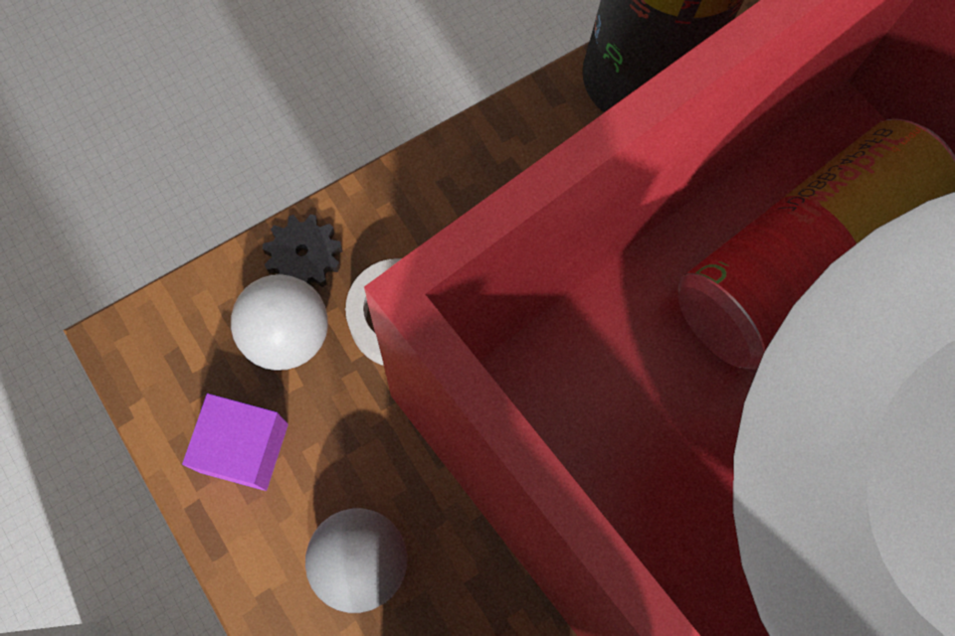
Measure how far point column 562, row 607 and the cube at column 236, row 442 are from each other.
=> 0.153 m.
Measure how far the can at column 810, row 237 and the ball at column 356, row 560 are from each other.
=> 0.236 m.
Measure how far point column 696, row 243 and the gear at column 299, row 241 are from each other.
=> 0.193 m.
